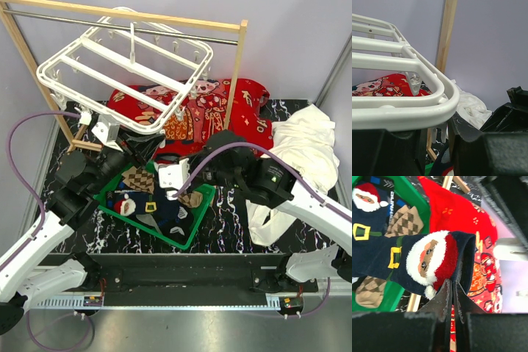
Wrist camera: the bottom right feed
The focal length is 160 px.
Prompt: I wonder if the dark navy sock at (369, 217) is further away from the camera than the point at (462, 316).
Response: Yes.

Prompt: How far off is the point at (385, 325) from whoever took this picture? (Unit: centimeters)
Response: 3.3

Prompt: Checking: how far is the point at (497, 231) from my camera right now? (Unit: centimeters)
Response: 65.9

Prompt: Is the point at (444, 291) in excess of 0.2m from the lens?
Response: No.

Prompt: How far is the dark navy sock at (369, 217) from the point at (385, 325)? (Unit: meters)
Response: 0.400

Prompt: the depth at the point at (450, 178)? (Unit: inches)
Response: 23.8

